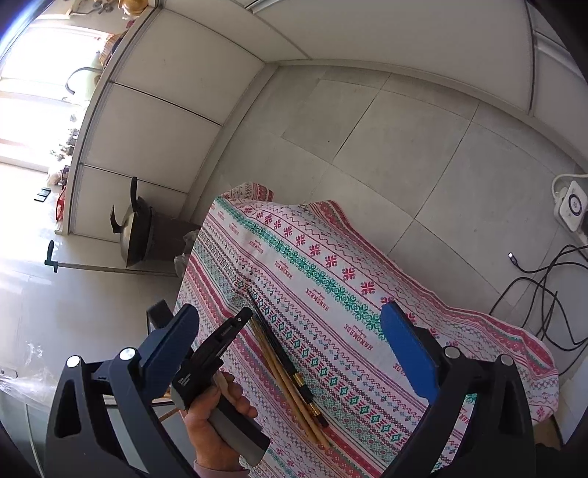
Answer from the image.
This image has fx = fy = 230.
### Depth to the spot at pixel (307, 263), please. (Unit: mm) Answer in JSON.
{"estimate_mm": 285}

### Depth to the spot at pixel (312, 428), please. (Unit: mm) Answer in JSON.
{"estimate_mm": 217}

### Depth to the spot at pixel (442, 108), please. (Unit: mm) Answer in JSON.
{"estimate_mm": 390}

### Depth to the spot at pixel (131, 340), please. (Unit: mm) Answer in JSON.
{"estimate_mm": 647}

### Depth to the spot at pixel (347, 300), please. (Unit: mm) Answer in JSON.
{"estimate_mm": 235}

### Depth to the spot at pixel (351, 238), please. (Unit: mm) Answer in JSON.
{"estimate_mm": 315}

